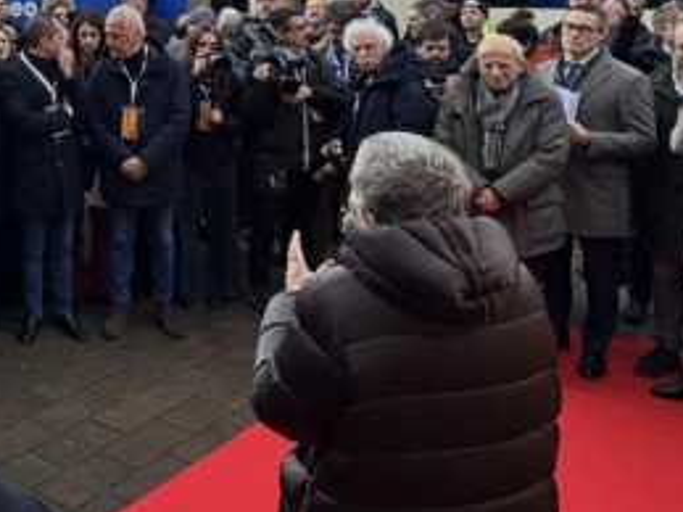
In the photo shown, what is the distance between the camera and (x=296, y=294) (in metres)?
2.40

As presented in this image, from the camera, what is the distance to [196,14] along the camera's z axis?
8135mm

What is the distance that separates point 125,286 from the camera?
6.04 m

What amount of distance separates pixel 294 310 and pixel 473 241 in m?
0.41

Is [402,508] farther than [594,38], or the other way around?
[594,38]

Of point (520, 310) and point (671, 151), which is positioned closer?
point (520, 310)

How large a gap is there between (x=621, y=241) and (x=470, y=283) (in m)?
4.02

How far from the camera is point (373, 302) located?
211cm

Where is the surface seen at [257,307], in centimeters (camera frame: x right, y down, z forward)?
(-52, 31, 644)

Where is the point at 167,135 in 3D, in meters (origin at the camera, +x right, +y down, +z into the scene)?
(-0.97, -0.67, 5.81)

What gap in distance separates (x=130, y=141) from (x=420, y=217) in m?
3.82

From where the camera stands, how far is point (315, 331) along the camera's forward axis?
2130mm

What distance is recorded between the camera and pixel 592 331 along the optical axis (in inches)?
219

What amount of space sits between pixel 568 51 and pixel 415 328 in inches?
146

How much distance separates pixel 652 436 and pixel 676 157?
56.7 inches

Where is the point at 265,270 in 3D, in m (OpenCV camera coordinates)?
(-0.48, 0.09, 6.50)

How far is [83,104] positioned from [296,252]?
3.47m

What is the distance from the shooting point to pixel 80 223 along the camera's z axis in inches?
251

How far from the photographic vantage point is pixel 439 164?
7.75ft

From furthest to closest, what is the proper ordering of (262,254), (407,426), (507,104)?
(262,254) > (507,104) > (407,426)

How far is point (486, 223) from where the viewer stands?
2.26m

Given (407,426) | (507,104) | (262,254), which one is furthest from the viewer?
(262,254)
